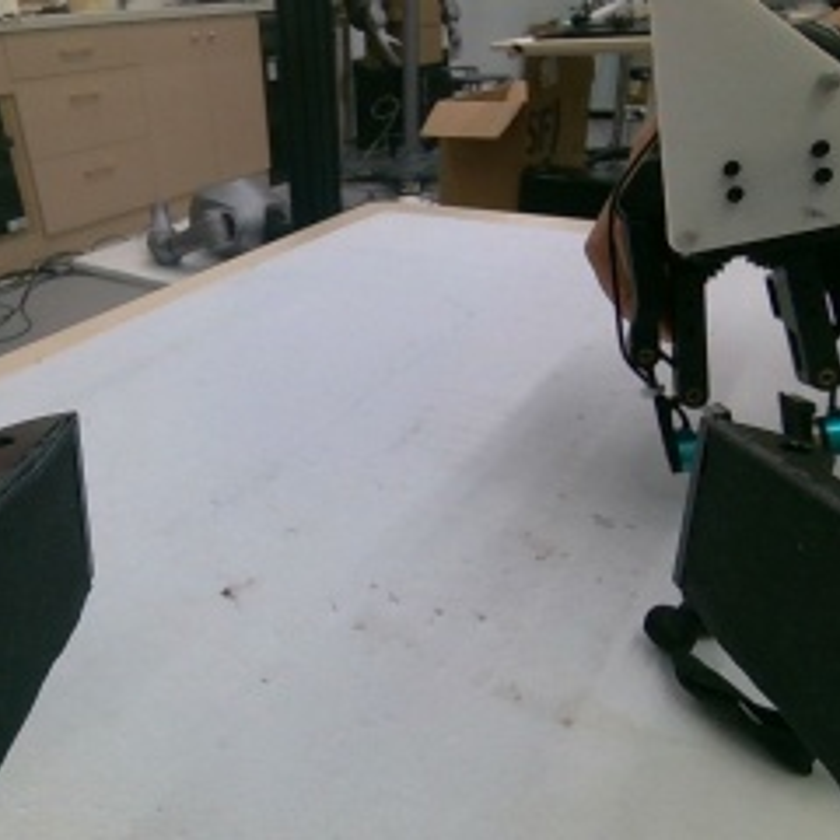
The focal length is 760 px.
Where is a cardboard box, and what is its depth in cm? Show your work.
Position in the image: (512, 127)
Endpoints: (444, 171), (586, 103)
Apparent size = √((586 − 444)² + (171 − 103)²) = 157 px
Actual size ≈ 50.0 cm
Distance from the camera = focal length × actual size ÷ apparent size = 760 × 50.0 ÷ 157 = 242.0 cm
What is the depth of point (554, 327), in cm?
46.1
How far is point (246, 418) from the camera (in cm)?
38.8
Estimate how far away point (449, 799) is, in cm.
19.8
